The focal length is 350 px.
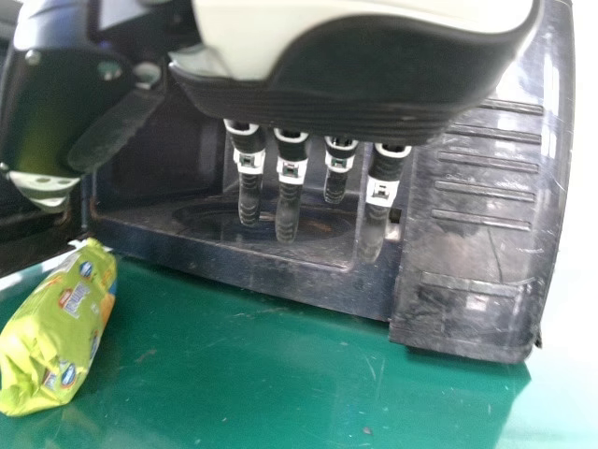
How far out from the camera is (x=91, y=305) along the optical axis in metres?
0.178

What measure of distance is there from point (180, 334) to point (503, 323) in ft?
0.731

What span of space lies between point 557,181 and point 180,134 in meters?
0.482

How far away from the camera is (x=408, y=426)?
6.55 inches

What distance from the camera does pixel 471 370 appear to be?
0.718 ft

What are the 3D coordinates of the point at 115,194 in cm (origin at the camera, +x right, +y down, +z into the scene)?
(-25.9, -3.1, 38.5)

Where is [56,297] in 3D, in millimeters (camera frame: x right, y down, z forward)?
(-146, 43, 153)

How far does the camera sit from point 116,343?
0.207 m

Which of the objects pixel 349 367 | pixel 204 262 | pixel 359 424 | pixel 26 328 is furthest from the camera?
pixel 204 262

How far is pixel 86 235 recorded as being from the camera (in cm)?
35.5

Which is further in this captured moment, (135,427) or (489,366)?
(489,366)

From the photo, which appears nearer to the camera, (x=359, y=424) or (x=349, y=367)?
(x=359, y=424)

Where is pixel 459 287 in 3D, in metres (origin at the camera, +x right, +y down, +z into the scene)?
(0.085, 0.044, 0.211)

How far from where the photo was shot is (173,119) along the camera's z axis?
0.469 meters

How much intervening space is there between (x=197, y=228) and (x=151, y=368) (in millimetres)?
185

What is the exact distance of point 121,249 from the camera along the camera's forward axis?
34.7cm

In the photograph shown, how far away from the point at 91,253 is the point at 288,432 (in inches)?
7.37

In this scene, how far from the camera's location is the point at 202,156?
54.6cm

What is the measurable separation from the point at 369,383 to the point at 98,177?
14.44 inches

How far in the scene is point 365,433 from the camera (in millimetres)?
160

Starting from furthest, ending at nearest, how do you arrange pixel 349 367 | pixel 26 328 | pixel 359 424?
pixel 349 367
pixel 359 424
pixel 26 328

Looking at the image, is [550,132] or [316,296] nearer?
[550,132]

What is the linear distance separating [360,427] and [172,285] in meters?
0.228
